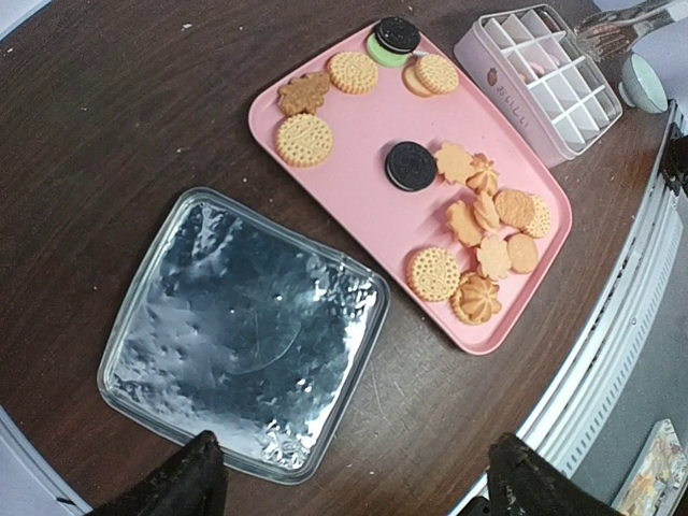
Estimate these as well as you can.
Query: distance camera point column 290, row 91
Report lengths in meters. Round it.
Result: I'd estimate 0.28 m.
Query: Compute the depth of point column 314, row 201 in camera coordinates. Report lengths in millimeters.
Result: Somewhere near 291 mm.
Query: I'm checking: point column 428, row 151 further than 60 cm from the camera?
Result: no
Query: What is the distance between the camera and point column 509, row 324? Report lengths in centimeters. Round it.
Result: Approximately 32 cm.
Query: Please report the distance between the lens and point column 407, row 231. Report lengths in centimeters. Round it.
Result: 31 cm or so.
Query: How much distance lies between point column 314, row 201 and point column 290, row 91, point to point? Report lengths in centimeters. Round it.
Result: Close to 10 cm.
